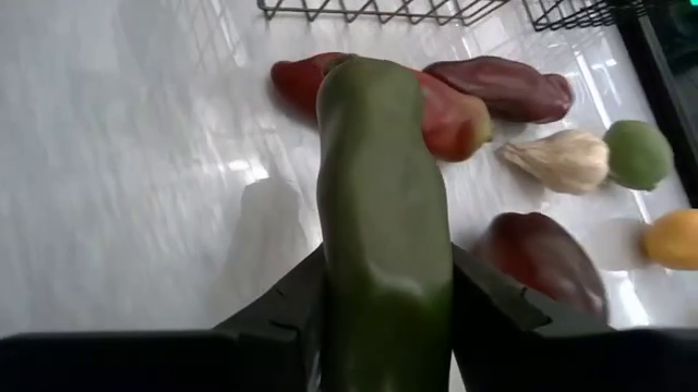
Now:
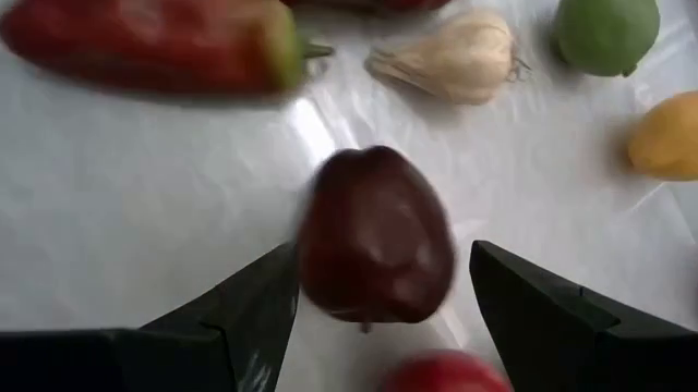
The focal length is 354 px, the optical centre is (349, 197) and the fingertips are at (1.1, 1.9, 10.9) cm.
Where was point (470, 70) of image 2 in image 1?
[585, 170]
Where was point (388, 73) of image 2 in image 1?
[513, 161]
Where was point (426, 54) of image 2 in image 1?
[551, 154]
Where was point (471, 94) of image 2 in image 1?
[580, 186]
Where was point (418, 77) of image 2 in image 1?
[539, 168]
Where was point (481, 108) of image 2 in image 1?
[569, 196]
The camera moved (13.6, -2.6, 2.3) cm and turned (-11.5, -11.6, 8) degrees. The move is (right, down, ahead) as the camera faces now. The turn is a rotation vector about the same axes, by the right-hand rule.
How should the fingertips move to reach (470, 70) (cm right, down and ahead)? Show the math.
Match in image 1: (585, 170)
Lens distortion: small
Corrected for the turn = (585, 170) rotated by (11.5, 11.6, -8) degrees = (710, 37)
Parallax in x = 710 - 470 = 240 px
Pixels from centre = 710 - 349 = 361 px
Depth = (focal length · move right - pixels from centre · move ahead) / parallax = (354 · 13.6 - 361 · 2.3) / 240 = (4814.4 - 830.3) / 240 = 3984.1 / 240 = 16.6 cm
Right of the camera = (x - centre x) · depth / focal length = (470 - 349) · 16.6 / 354 = 5.7 cm
Down from the camera = (y - centre y) · depth / focal length = (70 - 197) · 16.6 / 354 = -6.0 cm
From the fingertips = (right, down, depth) - fingertips = (5.7, -6.0, 16.6) - (1.1, 1.9, 10.9) = (4.6, -7.9, 5.7) cm
Between the fingers? no
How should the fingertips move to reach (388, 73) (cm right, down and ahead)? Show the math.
Match in image 1: (513, 161)
Lens distortion: small
Corrected for the turn = (513, 161) rotated by (11.5, 11.6, -8) degrees = (609, 44)
Parallax in x = 609 - 388 = 221 px
Pixels from centre = 609 - 349 = 260 px
Depth = (focal length · move right - pixels from centre · move ahead) / parallax = (354 · 13.6 - 260 · 2.3) / 221 = (4814.4 - 598) / 221 = 4216.4 / 221 = 19.1 cm
Right of the camera = (x - centre x) · depth / focal length = (388 - 349) · 19.1 / 354 = 2.1 cm
Down from the camera = (y - centre y) · depth / focal length = (73 - 197) · 19.1 / 354 = -6.7 cm
From the fingertips = (right, down, depth) - fingertips = (2.1, -6.7, 19.1) - (1.1, 1.9, 10.9) = (1.0, -8.6, 8.2) cm
Between the fingers? no
